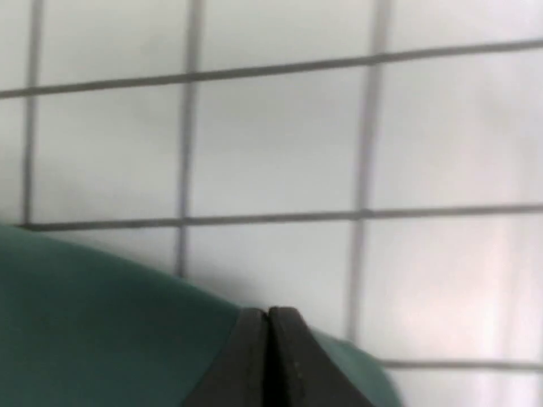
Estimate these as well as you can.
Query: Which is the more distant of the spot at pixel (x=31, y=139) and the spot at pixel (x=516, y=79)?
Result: the spot at pixel (x=31, y=139)
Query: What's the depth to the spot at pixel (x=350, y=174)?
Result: approximately 0.128 meters
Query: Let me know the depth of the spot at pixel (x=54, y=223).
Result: approximately 0.142 meters
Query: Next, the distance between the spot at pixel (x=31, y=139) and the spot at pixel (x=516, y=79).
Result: approximately 0.125 meters
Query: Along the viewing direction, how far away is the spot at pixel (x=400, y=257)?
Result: approximately 0.126 meters
